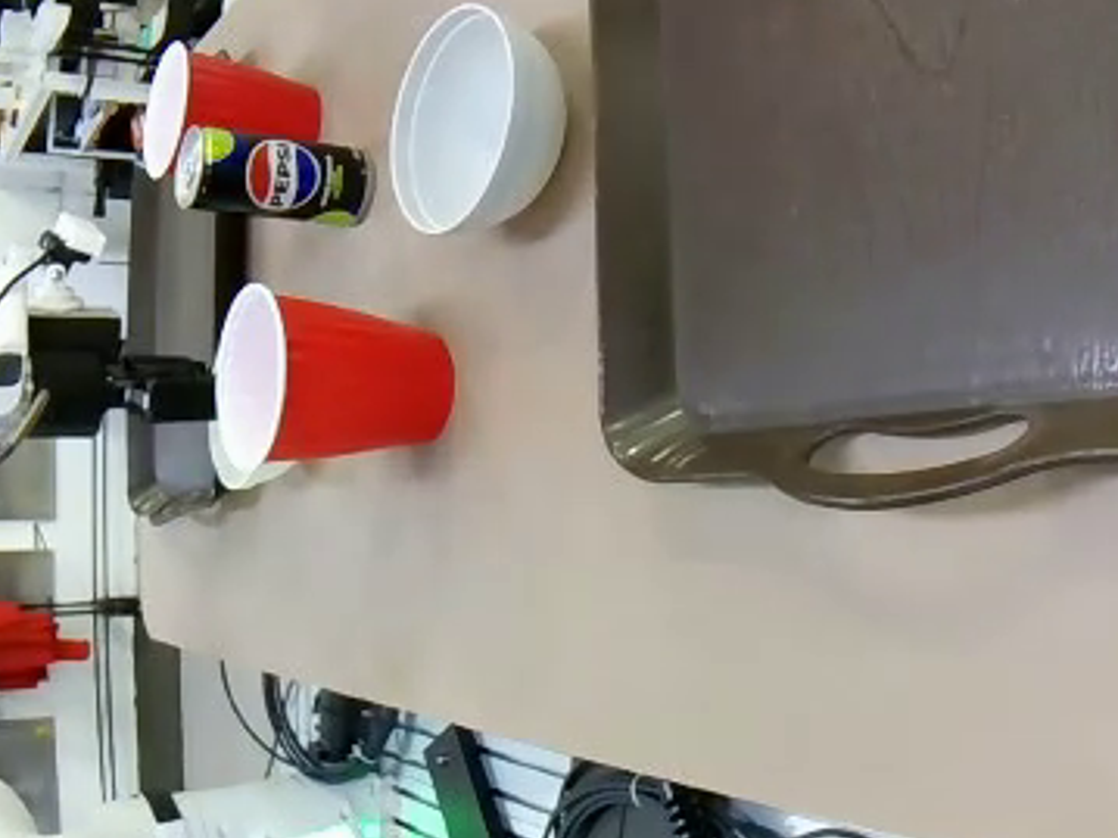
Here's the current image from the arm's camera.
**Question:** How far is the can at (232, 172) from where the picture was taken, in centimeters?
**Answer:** around 62.5 cm

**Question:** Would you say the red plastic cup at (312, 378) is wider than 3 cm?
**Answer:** yes

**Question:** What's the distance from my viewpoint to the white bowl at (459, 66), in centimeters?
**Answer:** around 53.2 cm

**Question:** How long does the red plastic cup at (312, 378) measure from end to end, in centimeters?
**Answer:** around 13.1 cm

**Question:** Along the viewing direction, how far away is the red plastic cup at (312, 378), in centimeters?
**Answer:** around 54.4 cm

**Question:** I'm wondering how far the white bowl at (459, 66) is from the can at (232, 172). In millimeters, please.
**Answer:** around 168 mm

